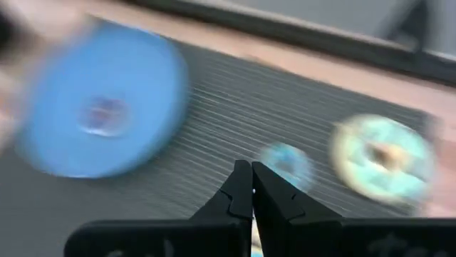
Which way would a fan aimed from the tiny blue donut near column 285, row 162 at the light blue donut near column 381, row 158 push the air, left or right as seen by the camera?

Right

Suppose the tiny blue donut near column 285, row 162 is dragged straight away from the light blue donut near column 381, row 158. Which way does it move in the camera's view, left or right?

Left

